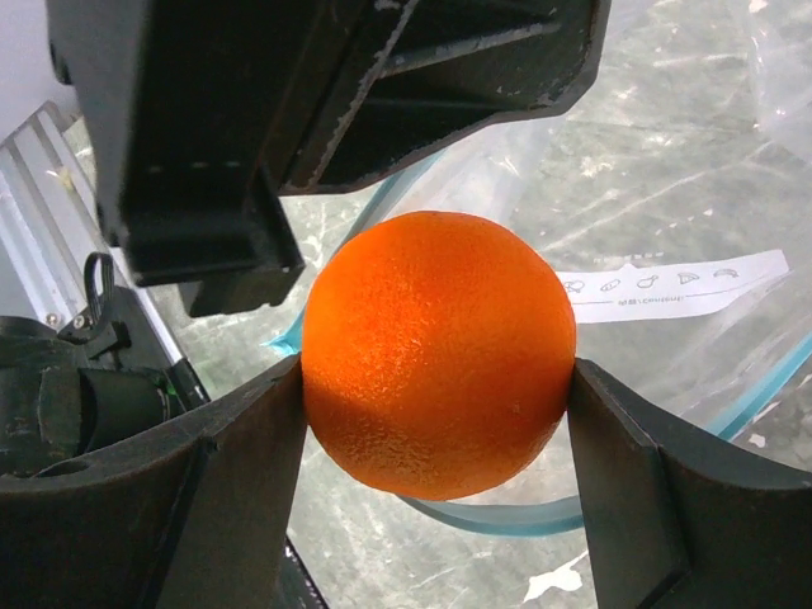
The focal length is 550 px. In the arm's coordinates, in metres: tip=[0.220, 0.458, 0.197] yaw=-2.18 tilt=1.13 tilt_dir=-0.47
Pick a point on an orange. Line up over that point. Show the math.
Orange: pixel (440, 335)
Where the gripper would land: (442, 371)
Gap right in the image ≈ 0.009 m
Gap up in the image ≈ 0.004 m
Image right, in the arm's axes = (cos(yaw), sin(yaw)) = (cos(-2.18), sin(-2.18)) = (-0.572, -0.820)
Image up, in the arm's axes = (-sin(yaw), cos(yaw)) = (0.820, -0.572)
Move = gap right × image right + gap up × image up = 0.009 × (-0.572, -0.820) + 0.004 × (0.820, -0.572) = (-0.002, -0.010) m
Goal = tip + move = (0.220, 0.458) + (-0.002, -0.010) = (0.218, 0.448) m
Length of the move = √((-0.002)² + (-0.010)²) = 0.010 m
Lined up before the move (within 0.02 m)? 0.010 < 0.02, so yes
